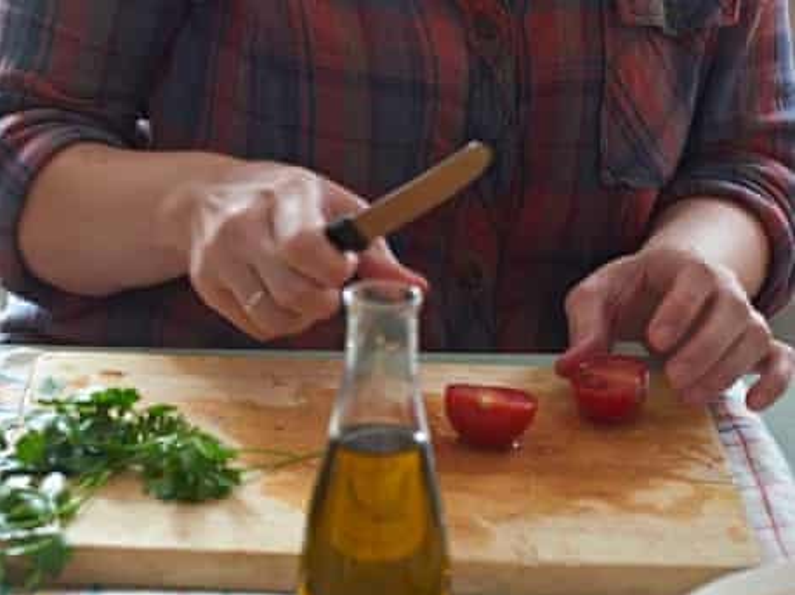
the fresh parsley sprig z distance from camera: 1.50 m
the wooden cutting board vs the sliced tomato @ x=488, y=413 (larger): The wooden cutting board
lens-to-wooden cutting board distance: 1.52 m
width of the knife in scene: 0.02 m
